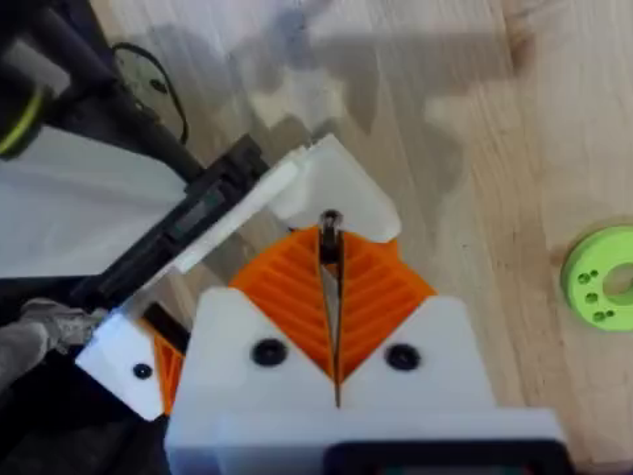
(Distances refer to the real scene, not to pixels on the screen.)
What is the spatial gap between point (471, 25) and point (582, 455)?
0.41 meters

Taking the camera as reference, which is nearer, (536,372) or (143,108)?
(143,108)

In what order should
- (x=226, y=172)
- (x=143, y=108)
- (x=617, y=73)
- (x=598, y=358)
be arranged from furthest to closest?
(x=598, y=358) → (x=617, y=73) → (x=143, y=108) → (x=226, y=172)

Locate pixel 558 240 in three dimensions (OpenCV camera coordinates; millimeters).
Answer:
(200, 3, 393)

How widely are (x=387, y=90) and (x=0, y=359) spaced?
4.192 ft

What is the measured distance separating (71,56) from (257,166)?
88 mm

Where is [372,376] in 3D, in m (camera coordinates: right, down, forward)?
(0.015, 0.038, 0.130)

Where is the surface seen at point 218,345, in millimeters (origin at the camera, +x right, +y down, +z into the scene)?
(-28, 31, 141)

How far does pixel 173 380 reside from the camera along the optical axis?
10.22 inches

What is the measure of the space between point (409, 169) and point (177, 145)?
21.2cm

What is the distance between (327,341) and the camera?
0.15 meters

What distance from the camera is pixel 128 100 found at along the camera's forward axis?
0.715ft

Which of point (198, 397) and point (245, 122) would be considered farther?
point (245, 122)

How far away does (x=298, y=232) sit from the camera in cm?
18.4

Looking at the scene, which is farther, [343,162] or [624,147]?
[624,147]

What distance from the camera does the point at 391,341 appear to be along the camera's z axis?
5.70 inches

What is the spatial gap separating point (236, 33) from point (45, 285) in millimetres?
1347

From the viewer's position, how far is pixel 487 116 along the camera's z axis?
364mm

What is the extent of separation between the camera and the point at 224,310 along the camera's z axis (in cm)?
15.3

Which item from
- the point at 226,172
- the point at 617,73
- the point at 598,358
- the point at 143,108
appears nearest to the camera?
the point at 226,172

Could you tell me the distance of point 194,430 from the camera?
0.11 meters

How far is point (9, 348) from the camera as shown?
1.26 meters

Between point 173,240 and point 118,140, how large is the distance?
4.9 centimetres
